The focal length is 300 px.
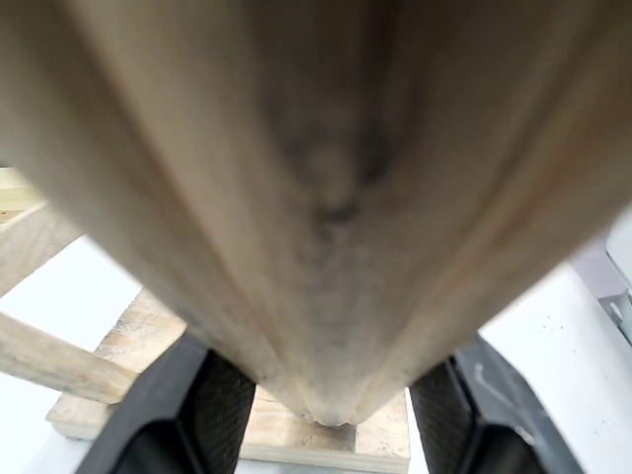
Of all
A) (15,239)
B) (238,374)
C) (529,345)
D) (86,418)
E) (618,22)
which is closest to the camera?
(618,22)

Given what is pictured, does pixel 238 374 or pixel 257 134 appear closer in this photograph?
pixel 257 134

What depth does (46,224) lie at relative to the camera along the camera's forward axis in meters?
0.144

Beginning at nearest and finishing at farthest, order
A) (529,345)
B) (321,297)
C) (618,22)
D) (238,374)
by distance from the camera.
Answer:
(618,22) < (321,297) < (238,374) < (529,345)

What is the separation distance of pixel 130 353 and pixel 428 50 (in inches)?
10.11

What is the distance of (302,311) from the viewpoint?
5.4 centimetres

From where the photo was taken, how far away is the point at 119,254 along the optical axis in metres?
0.043

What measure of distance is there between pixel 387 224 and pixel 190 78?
28mm

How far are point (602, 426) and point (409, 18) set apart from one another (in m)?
0.290

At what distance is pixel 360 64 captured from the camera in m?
0.033

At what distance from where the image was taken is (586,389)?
22.4 cm

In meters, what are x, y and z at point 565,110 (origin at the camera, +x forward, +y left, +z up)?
(0.031, -0.025, 0.016)

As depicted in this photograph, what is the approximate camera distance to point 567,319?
0.893 ft

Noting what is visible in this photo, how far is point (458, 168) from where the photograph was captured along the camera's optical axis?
0.035 metres

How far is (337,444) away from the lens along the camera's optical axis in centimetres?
16.2

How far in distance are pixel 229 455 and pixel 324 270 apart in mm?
54

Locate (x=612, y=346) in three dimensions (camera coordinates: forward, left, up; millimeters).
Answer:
(252, -245, -73)

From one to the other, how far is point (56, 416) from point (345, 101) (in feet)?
0.839

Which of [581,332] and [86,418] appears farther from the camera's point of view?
[581,332]

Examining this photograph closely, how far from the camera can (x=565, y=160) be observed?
33 mm

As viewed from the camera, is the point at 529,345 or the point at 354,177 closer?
the point at 354,177

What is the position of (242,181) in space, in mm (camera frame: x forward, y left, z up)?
(37, 10, 10)

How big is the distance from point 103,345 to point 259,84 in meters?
0.261
